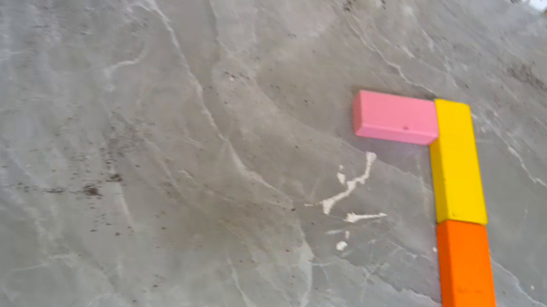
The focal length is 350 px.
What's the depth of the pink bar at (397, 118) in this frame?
25.6 centimetres
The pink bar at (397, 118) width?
3.2 centimetres
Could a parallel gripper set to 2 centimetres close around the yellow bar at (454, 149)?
no
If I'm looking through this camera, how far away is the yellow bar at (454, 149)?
25.8 centimetres
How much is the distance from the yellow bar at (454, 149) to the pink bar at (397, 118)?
4.7 centimetres
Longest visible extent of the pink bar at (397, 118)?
6.3 centimetres
